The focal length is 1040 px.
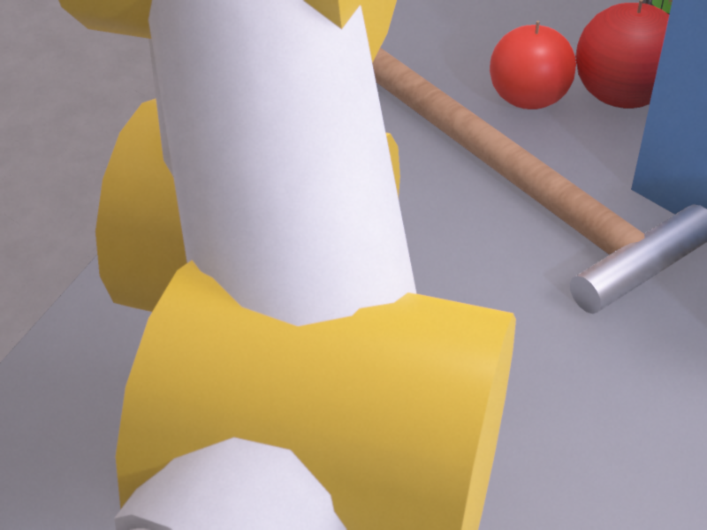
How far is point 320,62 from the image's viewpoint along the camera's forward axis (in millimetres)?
354

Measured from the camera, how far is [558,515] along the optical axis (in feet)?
1.847

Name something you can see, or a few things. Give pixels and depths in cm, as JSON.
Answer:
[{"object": "hammer", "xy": [555, 194], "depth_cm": 71.6}]

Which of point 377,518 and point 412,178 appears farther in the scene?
point 412,178

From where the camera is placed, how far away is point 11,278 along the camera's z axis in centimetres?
166.9

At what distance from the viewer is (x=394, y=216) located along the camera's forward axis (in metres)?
0.363

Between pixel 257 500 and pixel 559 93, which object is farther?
pixel 559 93

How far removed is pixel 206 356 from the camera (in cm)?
33.0

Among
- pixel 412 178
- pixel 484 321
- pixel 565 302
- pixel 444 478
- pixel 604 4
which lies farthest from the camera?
pixel 604 4

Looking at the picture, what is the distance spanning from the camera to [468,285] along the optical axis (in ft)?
2.252

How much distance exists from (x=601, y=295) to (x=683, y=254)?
0.253 ft

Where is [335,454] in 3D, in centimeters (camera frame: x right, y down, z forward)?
(-0.5, 5.7, 31.6)

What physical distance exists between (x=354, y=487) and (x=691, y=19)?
0.443 m

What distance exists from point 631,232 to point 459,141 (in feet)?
0.518

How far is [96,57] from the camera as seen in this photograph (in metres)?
2.114

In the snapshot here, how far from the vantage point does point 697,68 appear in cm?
65.5

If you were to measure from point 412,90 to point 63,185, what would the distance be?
1164 mm

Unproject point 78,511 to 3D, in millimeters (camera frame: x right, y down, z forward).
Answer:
(-150, 135, 570)
